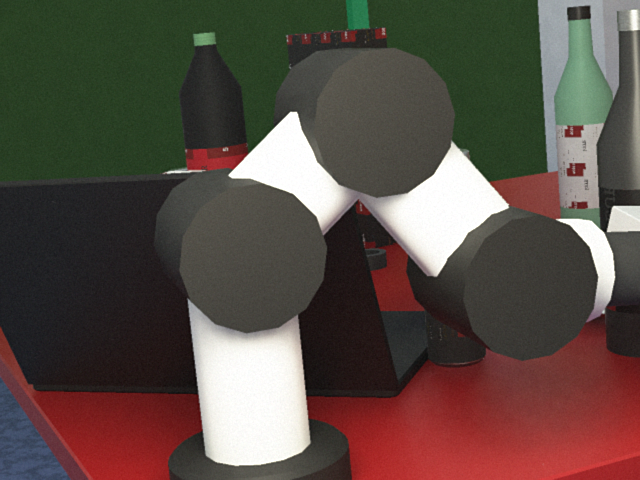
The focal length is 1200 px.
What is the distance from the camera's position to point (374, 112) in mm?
764

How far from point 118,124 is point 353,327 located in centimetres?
367.0

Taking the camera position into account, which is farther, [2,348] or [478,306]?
[2,348]

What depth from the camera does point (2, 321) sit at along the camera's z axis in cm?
108.5

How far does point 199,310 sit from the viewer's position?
0.787 meters

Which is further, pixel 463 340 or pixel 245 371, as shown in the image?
pixel 463 340

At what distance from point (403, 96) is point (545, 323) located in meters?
0.173

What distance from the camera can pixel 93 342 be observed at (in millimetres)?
1071

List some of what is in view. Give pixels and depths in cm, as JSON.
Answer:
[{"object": "bottle", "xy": [580, 121], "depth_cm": 156.0}]

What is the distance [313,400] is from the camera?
3.371 ft

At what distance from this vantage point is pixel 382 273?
58.84 inches

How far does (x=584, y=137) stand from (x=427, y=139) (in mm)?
835

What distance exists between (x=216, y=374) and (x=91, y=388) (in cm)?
35.2

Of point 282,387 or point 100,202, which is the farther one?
point 100,202

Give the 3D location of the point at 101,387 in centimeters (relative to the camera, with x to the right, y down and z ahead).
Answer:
(-20.0, 13.5, 110.5)

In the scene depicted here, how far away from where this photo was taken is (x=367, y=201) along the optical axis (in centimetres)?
80.6

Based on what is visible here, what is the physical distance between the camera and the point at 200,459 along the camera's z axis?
0.814 metres

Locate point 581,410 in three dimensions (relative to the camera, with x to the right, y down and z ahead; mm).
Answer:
(205, 133, 941)
